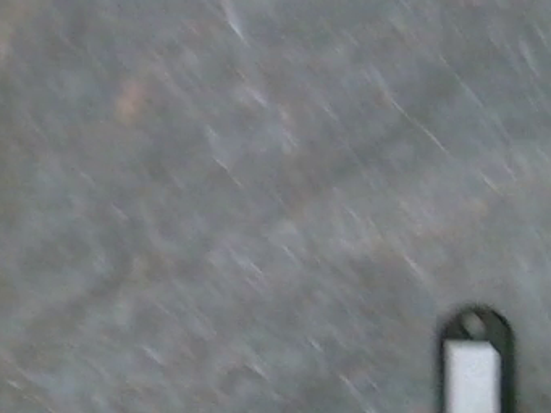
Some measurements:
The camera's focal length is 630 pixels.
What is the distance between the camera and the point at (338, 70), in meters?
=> 0.220
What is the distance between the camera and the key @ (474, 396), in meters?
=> 0.175
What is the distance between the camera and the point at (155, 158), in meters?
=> 0.265
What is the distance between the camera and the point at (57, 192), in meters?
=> 0.299
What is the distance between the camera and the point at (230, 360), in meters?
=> 0.229
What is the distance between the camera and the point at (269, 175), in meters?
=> 0.231
